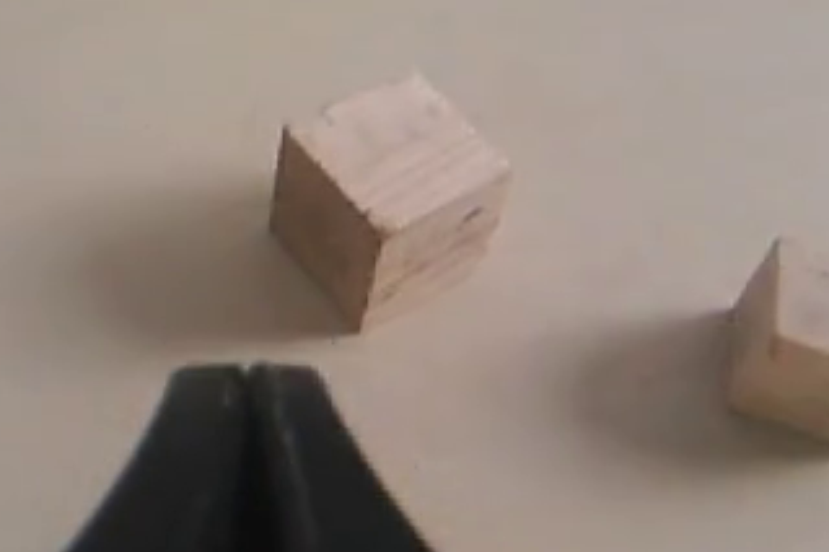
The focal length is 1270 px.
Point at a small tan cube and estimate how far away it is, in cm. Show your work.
Position in the image: (389, 193)
Edge pixels: (302, 263), (467, 125)
Span in pixels = √((467 - 302)² + (263 - 125)²) = 215 px
Physical span ≈ 6.5 cm
Distance = focal length · physical span / span in pixels = 1270 · 6.5 / 215 = 38.4 cm
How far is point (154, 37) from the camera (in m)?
0.466
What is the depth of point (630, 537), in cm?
34.6
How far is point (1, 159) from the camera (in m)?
0.422
